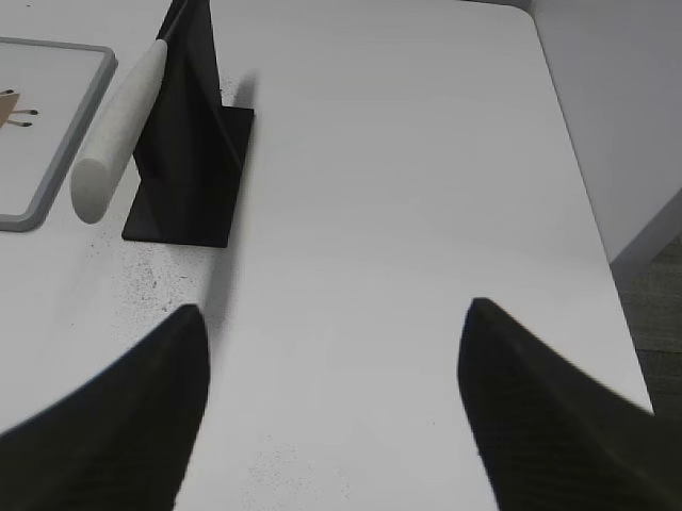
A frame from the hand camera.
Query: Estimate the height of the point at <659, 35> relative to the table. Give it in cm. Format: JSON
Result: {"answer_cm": 12.9}
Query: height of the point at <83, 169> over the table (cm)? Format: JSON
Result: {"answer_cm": 14.8}
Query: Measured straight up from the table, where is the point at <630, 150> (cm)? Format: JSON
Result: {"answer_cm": 6.2}
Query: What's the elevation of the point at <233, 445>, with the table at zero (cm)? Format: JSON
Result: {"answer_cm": 0.0}
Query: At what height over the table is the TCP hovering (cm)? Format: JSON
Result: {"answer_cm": 22.6}
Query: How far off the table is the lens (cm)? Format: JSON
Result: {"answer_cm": 33.9}
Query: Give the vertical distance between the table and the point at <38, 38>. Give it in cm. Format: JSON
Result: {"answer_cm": 0.0}
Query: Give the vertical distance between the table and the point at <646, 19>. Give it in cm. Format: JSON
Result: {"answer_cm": 12.5}
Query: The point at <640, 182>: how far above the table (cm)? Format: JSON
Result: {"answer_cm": 6.0}
